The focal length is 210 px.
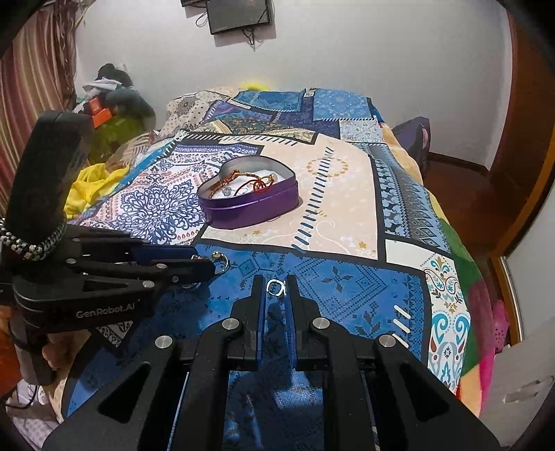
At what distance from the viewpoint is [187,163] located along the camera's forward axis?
31.9 centimetres

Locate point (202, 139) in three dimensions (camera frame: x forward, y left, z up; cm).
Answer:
(35.4, 12.5, 16.5)

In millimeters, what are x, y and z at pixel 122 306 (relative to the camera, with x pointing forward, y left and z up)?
(80, 71, -36)

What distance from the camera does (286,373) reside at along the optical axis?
0.348 feet

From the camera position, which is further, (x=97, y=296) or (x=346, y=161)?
(x=346, y=161)

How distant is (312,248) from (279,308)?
0.181ft

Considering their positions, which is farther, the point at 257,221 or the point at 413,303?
the point at 257,221

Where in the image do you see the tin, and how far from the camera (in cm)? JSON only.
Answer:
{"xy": [250, 205], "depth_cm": 19.2}

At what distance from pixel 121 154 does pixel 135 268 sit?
1256 millimetres

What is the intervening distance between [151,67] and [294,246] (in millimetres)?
1855

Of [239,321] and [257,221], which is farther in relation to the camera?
[257,221]

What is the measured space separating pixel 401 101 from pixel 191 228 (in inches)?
61.44

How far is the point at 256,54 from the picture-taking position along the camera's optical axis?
41.04 inches

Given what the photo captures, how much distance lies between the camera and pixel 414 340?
0.10 metres

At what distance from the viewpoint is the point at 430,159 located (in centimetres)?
132.3

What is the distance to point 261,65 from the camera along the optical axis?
1.10 m

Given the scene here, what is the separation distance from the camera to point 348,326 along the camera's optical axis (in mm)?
118

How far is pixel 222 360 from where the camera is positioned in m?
0.06
